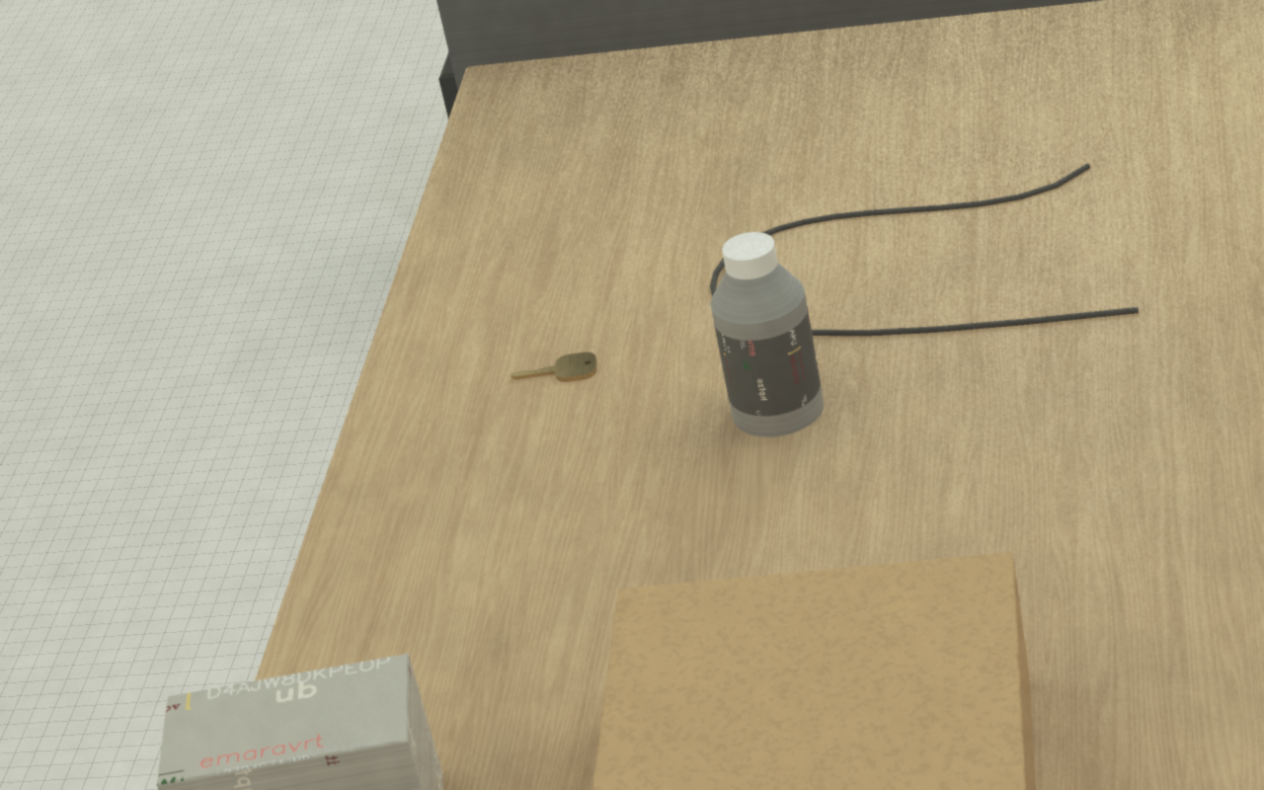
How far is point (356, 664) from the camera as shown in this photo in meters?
1.444

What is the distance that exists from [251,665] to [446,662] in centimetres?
136.0

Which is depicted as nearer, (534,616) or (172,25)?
(534,616)

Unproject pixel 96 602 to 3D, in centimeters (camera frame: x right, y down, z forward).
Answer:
(-56.2, 21.8, 302.7)

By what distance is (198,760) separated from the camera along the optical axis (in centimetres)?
140.3

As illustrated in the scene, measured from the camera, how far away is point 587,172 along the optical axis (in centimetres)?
199.0

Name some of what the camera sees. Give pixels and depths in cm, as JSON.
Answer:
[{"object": "bottle", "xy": [765, 341], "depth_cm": 165.0}]

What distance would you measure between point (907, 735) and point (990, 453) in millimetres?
341

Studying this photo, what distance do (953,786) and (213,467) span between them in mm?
2005

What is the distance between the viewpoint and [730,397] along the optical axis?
5.553 feet

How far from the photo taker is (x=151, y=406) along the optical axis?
3331mm

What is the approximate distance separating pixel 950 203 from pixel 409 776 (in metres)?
0.637

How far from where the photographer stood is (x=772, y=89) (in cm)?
204.2

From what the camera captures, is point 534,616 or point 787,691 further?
point 534,616

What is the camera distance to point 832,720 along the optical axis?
134.5cm

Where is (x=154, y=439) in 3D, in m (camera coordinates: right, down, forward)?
(-0.541, 0.051, 3.270)

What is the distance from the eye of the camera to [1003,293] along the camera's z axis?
5.808 ft

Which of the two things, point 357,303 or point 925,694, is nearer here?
point 925,694
